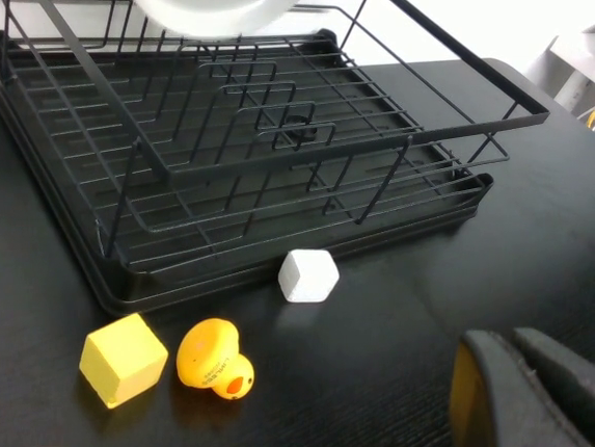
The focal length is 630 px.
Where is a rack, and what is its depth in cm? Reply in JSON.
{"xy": [213, 129], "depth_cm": 63.7}
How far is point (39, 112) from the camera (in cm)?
55.2
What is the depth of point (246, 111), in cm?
68.4
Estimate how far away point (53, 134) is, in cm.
53.6
